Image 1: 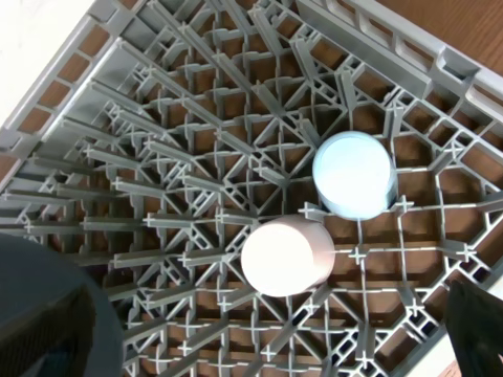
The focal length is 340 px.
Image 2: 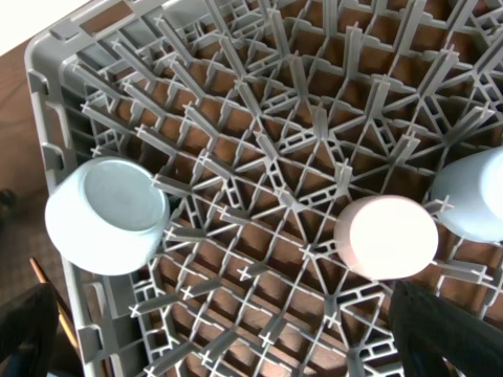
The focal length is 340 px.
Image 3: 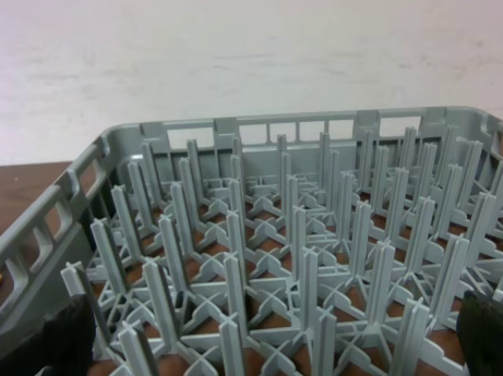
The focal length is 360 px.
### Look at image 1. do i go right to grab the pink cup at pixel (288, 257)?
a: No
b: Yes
b

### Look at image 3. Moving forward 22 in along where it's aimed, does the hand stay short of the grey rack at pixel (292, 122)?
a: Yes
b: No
b

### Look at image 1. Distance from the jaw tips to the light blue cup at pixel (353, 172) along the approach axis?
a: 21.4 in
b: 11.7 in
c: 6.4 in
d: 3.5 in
c

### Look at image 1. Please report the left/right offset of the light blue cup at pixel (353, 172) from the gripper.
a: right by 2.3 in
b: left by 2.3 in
a

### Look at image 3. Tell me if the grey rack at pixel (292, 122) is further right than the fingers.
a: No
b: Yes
b

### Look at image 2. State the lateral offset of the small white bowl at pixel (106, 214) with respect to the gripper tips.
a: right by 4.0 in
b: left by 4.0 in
b

